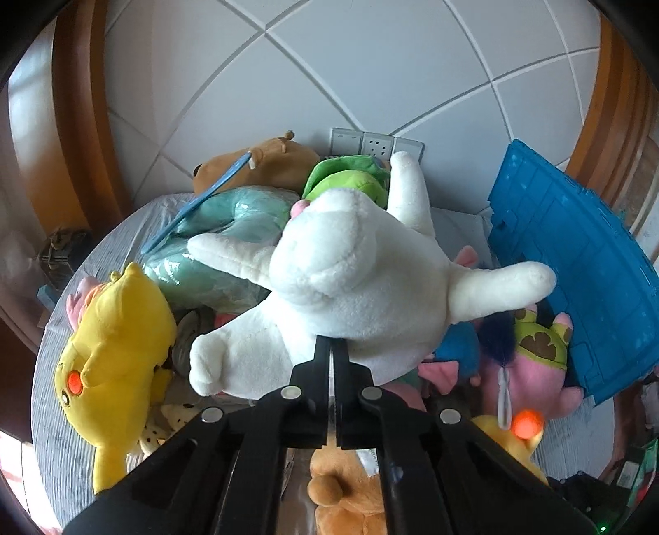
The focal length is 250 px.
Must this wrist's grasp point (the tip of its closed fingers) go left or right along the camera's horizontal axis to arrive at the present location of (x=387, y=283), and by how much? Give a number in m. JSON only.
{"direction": "right", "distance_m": 0.024}

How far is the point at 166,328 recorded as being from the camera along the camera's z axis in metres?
0.24

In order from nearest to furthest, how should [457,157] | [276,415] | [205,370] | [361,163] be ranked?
[276,415] < [205,370] < [361,163] < [457,157]

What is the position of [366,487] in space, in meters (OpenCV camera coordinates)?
(0.029, 0.159, 0.142)

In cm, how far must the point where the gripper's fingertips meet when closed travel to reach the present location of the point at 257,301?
17.4

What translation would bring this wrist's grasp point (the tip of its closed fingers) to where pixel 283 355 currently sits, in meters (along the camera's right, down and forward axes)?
(-0.022, 0.005, -0.007)

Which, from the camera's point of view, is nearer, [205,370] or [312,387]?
[312,387]

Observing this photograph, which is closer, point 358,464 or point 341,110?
point 358,464

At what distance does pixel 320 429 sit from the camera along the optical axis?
6.9 cm

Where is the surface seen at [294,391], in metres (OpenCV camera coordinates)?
(-0.011, 0.038, 0.078)

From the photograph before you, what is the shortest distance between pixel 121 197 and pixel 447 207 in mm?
1018

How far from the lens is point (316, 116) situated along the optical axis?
52.8cm

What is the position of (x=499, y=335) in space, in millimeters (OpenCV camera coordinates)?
(261, 88, 315)

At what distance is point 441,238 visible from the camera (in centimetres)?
58.4

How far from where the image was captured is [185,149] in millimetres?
543

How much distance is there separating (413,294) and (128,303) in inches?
9.74

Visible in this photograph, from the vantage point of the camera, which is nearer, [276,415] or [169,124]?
[276,415]

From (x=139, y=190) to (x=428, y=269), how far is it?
85.1 centimetres

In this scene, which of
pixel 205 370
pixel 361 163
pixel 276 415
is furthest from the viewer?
pixel 361 163

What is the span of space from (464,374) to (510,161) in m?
0.51

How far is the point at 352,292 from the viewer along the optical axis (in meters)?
0.10

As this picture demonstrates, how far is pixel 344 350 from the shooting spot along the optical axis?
0.10 metres

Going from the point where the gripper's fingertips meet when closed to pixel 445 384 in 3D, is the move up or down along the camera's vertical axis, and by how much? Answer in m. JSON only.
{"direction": "down", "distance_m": 0.096}

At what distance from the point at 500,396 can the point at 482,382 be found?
0.04 meters

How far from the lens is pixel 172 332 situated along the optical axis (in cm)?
25.7

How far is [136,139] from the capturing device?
1.566 ft

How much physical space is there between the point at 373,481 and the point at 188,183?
0.78 meters
